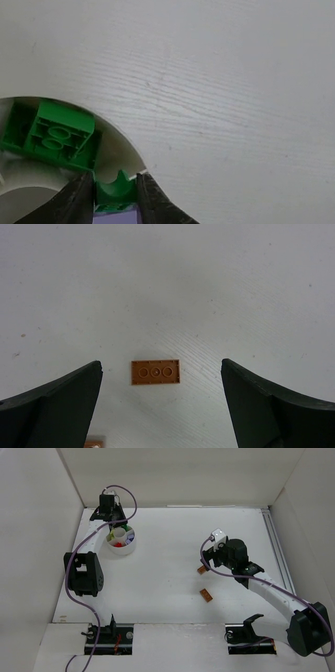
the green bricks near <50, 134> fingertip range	7.0 centimeters
